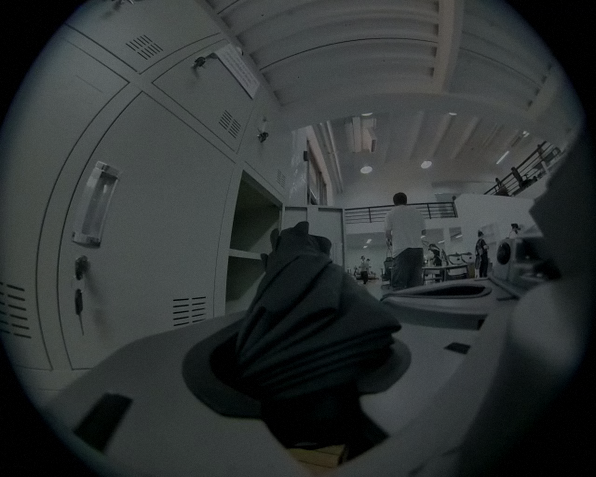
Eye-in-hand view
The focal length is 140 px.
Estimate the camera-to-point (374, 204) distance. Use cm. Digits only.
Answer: 524.1
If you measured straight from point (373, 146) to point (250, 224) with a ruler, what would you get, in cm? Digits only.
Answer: 506.0
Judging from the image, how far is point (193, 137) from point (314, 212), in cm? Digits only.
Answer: 45.0
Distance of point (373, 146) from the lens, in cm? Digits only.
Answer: 379.3
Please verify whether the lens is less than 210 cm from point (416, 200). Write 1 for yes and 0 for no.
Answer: 0
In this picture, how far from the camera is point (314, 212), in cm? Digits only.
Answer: 54.8
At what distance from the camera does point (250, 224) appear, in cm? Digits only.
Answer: 66.5
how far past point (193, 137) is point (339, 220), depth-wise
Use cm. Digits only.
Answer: 34.8
